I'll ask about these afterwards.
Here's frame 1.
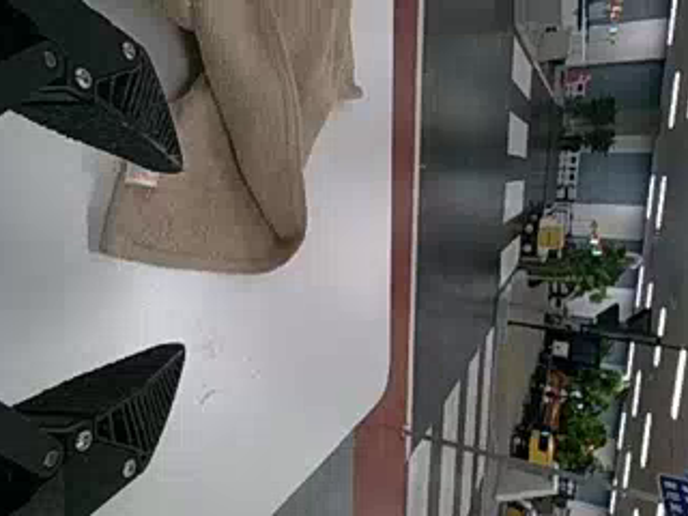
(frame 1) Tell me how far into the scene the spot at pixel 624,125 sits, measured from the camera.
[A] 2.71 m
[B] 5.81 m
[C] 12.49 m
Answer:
C
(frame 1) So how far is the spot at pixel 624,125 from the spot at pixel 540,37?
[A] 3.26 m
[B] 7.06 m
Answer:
B
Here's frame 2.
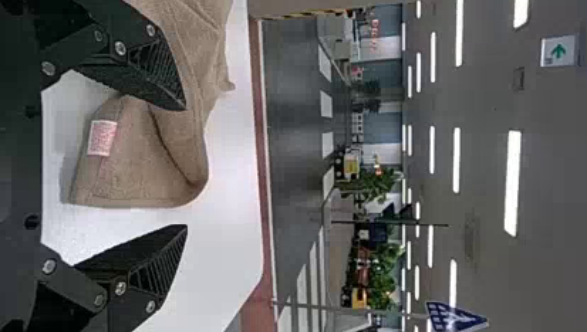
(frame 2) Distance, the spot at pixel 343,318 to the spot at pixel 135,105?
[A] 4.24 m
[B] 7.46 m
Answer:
B
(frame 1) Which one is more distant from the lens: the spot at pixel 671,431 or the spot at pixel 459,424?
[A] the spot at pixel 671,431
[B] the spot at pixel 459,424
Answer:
A
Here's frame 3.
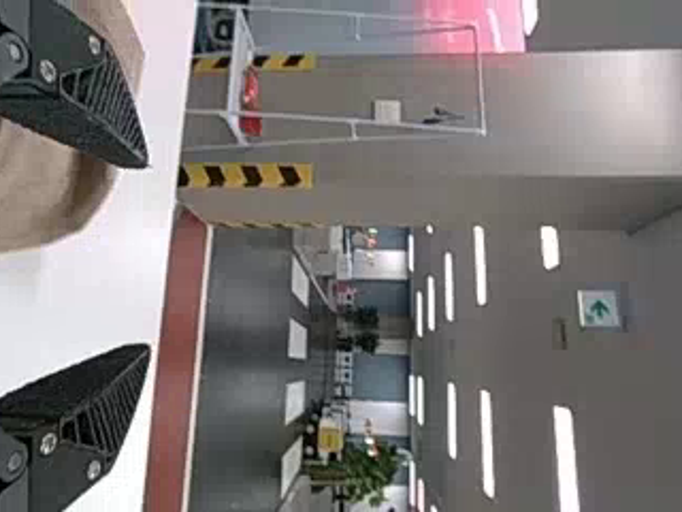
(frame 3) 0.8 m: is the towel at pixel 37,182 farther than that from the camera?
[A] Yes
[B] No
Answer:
B
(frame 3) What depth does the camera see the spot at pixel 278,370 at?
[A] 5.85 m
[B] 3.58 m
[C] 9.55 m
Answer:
A
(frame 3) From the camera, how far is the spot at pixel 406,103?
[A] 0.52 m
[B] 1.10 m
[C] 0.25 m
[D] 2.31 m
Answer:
D
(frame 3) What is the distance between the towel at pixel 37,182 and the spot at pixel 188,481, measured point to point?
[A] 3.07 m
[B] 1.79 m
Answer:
A
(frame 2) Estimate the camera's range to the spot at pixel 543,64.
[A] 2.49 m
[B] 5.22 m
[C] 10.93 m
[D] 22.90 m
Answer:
A
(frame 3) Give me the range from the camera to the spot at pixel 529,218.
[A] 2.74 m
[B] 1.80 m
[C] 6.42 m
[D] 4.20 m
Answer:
A
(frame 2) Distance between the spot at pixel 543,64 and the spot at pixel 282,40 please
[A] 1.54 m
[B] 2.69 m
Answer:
B
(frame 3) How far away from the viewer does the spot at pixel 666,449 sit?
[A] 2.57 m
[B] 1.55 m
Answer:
A
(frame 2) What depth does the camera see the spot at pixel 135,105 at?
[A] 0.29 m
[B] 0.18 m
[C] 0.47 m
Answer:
A
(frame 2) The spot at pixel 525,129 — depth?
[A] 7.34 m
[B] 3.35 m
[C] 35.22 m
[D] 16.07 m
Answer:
B
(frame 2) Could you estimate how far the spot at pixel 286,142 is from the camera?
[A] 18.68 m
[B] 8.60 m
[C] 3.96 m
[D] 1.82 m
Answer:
C
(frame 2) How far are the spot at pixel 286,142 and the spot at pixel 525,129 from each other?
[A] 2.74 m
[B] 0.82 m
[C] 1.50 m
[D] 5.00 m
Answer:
A
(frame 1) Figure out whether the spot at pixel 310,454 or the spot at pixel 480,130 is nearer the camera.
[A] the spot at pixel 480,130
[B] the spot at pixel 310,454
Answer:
B
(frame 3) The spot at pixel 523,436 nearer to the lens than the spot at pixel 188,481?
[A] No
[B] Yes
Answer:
A
